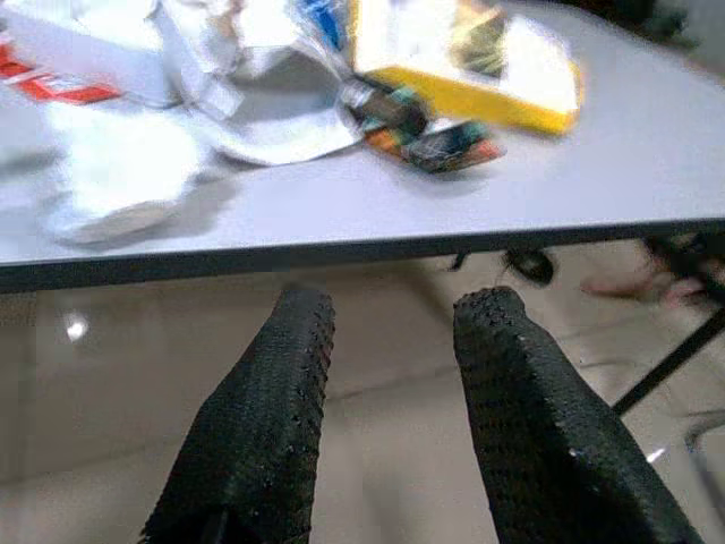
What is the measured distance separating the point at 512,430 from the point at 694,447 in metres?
1.22

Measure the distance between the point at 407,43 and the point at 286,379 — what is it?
0.34m

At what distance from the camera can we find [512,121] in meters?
0.37

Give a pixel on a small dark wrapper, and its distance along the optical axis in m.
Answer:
(424,135), 0.281 m

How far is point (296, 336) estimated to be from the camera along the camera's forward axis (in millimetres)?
75

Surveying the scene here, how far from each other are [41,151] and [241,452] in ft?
0.78

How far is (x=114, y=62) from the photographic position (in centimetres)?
27.4

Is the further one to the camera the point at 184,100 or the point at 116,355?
the point at 116,355

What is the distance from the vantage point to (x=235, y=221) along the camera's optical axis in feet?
0.72

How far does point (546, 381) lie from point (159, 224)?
0.19 m

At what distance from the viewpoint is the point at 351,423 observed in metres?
0.90

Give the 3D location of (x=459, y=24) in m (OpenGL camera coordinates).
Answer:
(0.074, 0.189, -0.355)

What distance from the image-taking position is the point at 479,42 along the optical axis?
356 mm

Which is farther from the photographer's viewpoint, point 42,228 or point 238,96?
point 238,96

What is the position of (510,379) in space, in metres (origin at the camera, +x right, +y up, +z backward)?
(0.023, -0.017, -0.072)

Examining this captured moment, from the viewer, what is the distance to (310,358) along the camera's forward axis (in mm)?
72

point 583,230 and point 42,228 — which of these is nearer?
point 42,228

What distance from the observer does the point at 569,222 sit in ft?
0.95
